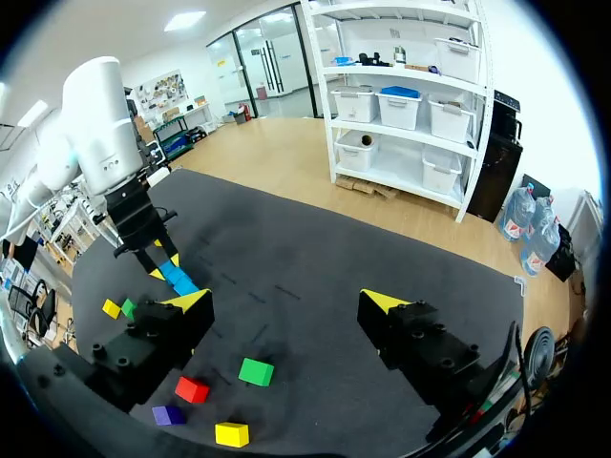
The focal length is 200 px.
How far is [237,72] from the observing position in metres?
3.120

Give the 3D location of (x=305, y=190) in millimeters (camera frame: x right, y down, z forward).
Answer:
(103, -270, 1688)

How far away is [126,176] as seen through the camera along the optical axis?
0.635ft

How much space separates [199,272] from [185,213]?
22.3 centimetres

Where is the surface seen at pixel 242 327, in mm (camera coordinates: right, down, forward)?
(-73, 151, 255)

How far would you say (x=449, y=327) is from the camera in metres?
0.184

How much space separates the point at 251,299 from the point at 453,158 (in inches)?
60.01

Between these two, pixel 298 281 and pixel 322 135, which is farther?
pixel 322 135

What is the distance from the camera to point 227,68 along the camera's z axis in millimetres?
3105

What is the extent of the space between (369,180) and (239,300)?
1489 mm

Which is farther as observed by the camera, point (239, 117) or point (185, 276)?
point (239, 117)

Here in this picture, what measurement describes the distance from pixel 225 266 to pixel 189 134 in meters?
3.688

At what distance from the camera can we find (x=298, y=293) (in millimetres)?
282

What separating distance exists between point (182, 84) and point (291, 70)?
217.5cm

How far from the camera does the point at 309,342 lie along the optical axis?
0.744 ft

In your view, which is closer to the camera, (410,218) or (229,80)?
(410,218)

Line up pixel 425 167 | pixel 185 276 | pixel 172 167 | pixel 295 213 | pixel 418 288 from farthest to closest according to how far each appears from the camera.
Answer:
pixel 172 167
pixel 425 167
pixel 295 213
pixel 185 276
pixel 418 288

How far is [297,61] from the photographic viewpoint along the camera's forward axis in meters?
2.563

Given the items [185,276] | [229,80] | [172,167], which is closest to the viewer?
[185,276]

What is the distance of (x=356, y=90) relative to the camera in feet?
3.662

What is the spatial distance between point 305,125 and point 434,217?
2.434m

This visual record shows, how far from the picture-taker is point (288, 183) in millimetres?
1810

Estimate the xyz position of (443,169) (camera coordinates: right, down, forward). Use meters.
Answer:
(0.974, -0.344, 1.006)
